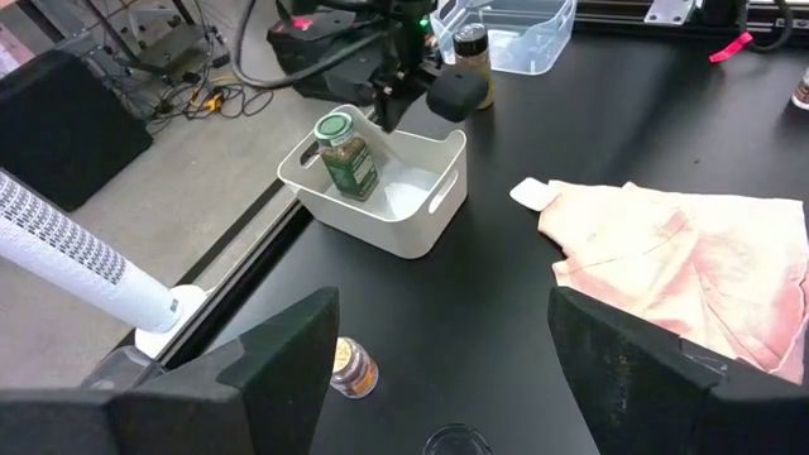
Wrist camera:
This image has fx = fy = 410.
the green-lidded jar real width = 5.3 centimetres.
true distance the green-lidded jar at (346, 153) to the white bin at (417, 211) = 12.6 centimetres.
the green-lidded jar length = 11.2 centimetres.
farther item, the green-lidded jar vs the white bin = The green-lidded jar.
